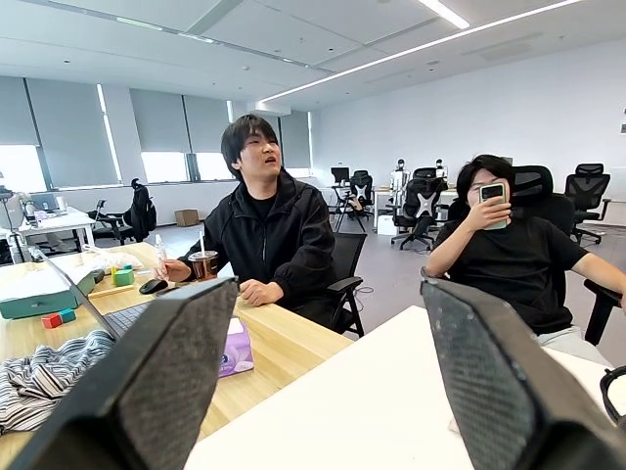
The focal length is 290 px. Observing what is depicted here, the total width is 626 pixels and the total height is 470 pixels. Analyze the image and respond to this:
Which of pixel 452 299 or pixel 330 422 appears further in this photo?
pixel 330 422

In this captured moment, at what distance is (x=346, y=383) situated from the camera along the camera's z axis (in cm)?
52.6

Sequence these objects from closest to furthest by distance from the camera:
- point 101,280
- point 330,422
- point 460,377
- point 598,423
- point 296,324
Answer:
point 598,423
point 460,377
point 330,422
point 296,324
point 101,280

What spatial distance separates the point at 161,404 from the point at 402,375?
544 mm

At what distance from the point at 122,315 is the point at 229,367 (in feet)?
1.398

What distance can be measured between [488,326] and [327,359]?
0.580 meters

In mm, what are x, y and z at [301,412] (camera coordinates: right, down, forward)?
(-33, 243, 466)

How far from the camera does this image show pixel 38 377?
53.3cm

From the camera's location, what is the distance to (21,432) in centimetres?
46.0

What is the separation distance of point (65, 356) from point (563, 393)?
0.826m

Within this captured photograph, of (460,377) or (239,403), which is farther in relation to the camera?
(239,403)

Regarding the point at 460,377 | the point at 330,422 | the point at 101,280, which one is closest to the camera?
the point at 460,377

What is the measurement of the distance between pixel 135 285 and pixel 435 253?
1077 mm

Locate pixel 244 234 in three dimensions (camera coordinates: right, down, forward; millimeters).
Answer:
(-269, -80, 1012)

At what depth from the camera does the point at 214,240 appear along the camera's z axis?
3.536 feet

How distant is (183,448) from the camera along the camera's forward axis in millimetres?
65

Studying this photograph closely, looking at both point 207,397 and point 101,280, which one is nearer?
point 207,397

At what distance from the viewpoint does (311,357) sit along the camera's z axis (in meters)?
0.617

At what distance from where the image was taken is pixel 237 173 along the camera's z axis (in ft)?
3.224

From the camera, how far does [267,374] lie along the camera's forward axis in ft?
1.897

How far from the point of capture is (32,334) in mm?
746

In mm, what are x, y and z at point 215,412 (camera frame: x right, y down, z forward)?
(-177, 255, 490)

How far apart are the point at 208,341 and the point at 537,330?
1.141 metres
